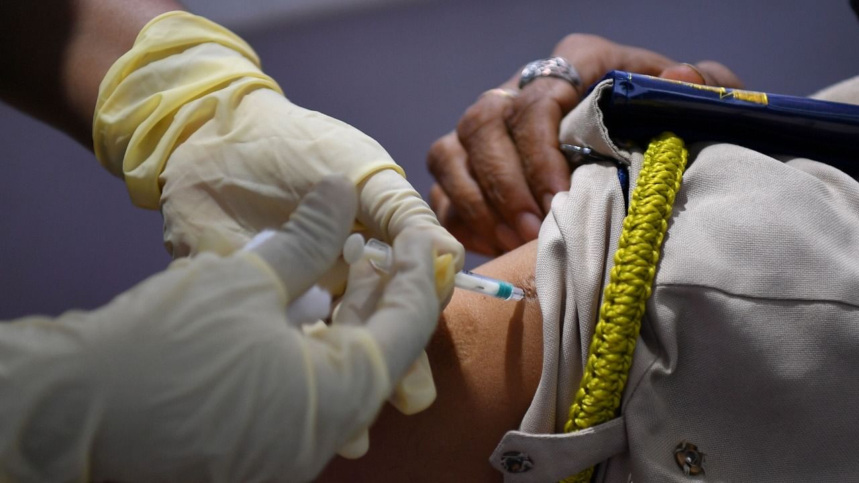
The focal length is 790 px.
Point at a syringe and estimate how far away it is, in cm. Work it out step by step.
Location: (460, 280)
Endpoints: (343, 245), (523, 296)
Apparent size = sqrt((523 - 343)^2 + (296 - 245)^2) = 187 px
True size: about 8.2 cm
Depth = focal length * true size / apparent size = 790 * 8.2 / 187 = 34.6 cm
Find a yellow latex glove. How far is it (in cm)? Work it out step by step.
Location: (241, 153)
Endpoints: (113, 67), (447, 290)
Apparent size = sqrt((447 - 113)^2 + (290 - 67)^2) = 402 px
True size: about 19.7 cm
Depth = focal length * true size / apparent size = 790 * 19.7 / 402 = 38.7 cm
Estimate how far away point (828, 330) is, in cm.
33.4
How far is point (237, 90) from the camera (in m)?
0.405
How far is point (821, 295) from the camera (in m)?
0.335
